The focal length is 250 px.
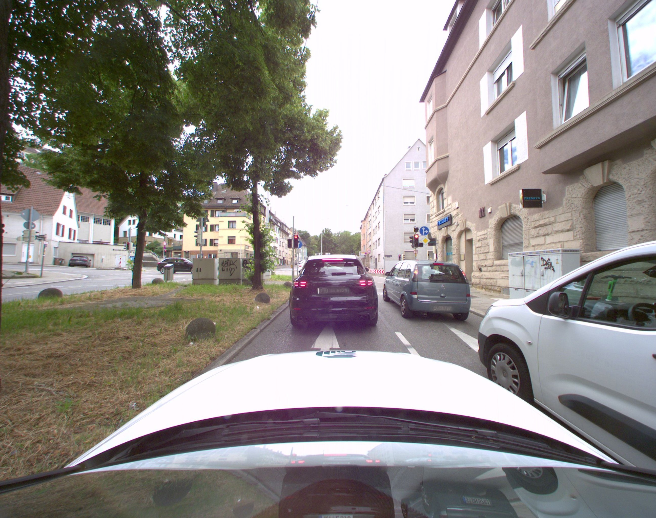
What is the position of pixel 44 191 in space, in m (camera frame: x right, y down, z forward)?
(-38.14, -8.59, 32.47)

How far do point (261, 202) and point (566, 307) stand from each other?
992 cm

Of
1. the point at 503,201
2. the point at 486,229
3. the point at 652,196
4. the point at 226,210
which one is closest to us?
the point at 652,196

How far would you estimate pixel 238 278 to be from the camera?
12628 millimetres

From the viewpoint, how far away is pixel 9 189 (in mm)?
2476

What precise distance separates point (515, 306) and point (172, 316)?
236 inches

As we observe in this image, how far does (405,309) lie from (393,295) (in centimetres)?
137

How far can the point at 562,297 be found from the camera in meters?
2.01

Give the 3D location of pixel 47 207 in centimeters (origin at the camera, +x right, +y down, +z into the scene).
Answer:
(-3657, -640, 3151)

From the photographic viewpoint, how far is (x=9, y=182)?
8.14 feet

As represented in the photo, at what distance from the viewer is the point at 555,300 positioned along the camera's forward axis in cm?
210

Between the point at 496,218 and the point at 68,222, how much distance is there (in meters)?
51.9

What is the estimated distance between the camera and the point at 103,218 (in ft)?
28.3

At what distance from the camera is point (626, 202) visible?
5747mm

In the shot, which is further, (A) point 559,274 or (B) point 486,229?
(B) point 486,229

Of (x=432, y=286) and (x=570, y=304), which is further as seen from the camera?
(x=432, y=286)

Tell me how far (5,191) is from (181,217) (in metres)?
7.20

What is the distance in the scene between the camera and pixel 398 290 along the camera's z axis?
7165mm

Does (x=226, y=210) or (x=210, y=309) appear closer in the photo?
(x=210, y=309)

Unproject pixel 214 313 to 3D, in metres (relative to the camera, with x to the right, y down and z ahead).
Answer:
(-2.86, 1.34, 5.93)

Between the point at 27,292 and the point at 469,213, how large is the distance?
2041 centimetres

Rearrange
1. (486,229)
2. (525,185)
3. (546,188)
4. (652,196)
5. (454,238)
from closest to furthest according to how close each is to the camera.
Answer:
(652,196)
(546,188)
(525,185)
(486,229)
(454,238)
